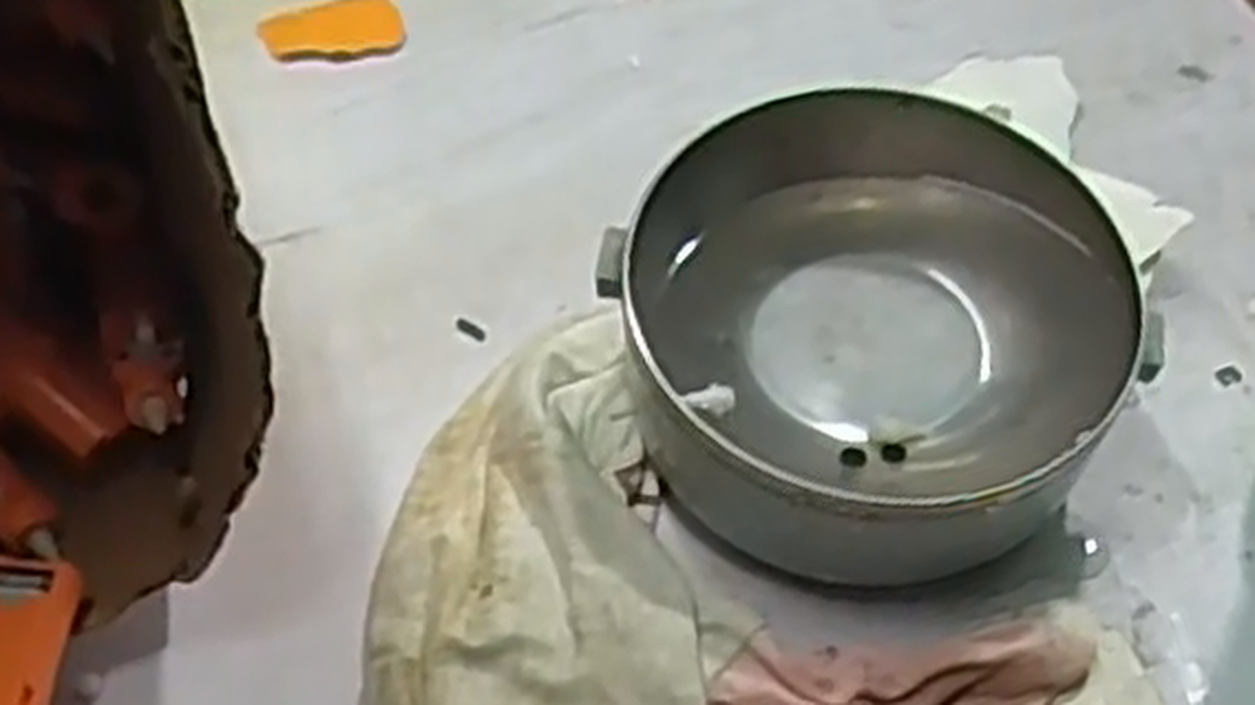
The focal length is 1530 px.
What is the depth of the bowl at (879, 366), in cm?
44.7
